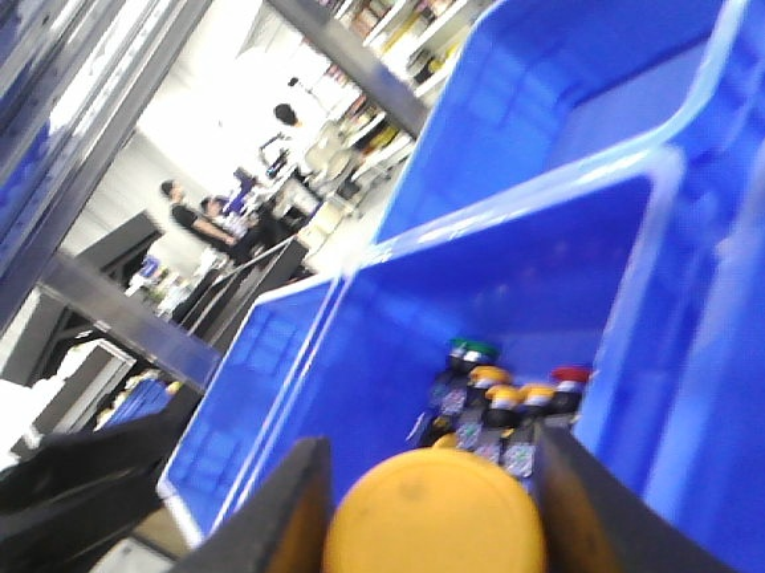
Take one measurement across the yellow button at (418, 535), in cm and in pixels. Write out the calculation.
Physical size ≈ 3.3 cm
Edges: (328, 535), (544, 535)
Apparent size = 544 − 328 = 216 px
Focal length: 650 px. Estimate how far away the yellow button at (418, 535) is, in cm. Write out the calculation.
Depth = focal length × physical size ÷ apparent size = 650 × 3.3 ÷ 216 = 9.9 cm
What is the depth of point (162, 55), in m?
1.07
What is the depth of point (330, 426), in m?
0.63
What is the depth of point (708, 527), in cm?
21.8
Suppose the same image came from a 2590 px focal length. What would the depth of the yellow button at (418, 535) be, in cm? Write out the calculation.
Depth = focal length × physical size ÷ apparent size = 2590 × 3.3 ÷ 216 = 39.6 cm
